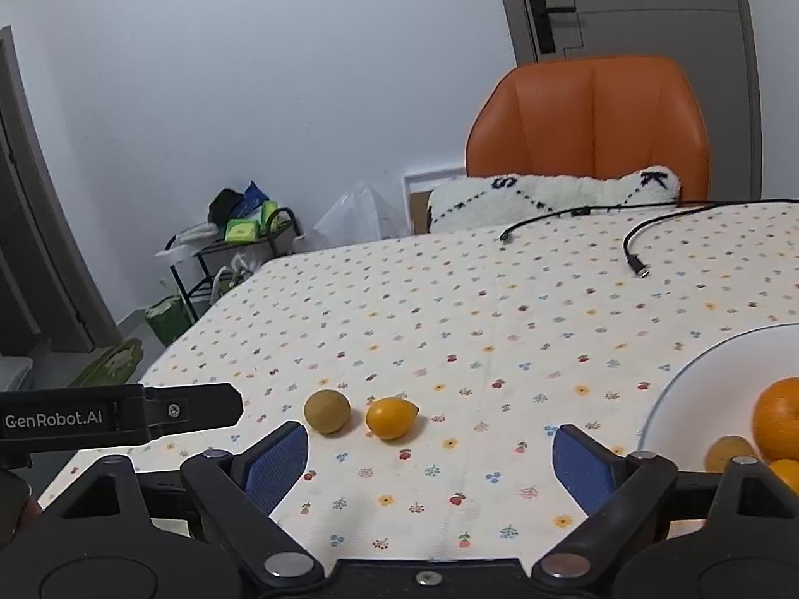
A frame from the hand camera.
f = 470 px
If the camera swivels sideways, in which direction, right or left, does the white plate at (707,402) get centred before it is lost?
right
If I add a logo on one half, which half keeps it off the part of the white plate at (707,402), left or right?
left
